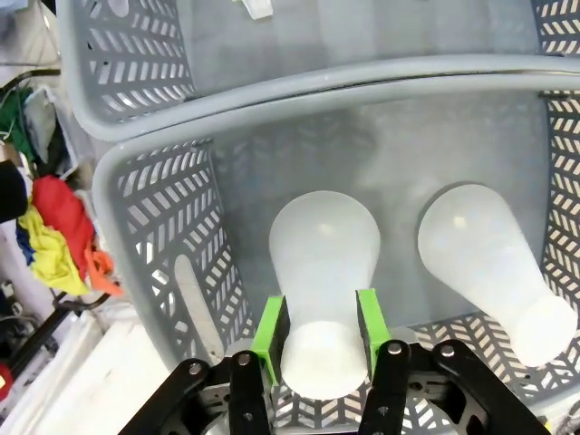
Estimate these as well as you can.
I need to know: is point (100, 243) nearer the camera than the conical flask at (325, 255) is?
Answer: Nope
